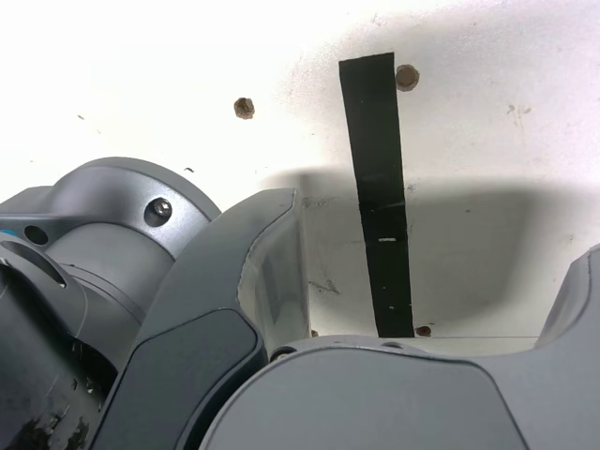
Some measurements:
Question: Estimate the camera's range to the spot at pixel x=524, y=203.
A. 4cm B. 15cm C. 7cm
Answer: B. 15cm

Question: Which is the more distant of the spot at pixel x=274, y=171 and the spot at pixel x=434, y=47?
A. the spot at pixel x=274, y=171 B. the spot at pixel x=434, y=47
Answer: A. the spot at pixel x=274, y=171

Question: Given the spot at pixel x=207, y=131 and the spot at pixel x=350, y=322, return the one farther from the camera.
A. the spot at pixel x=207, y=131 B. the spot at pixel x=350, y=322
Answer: B. the spot at pixel x=350, y=322

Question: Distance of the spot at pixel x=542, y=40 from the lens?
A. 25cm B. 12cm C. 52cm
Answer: B. 12cm

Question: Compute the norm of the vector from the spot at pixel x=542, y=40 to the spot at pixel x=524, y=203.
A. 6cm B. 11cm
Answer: A. 6cm

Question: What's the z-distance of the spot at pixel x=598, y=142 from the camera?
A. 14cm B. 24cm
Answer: A. 14cm

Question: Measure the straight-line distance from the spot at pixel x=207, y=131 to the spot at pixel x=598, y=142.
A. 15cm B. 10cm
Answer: A. 15cm

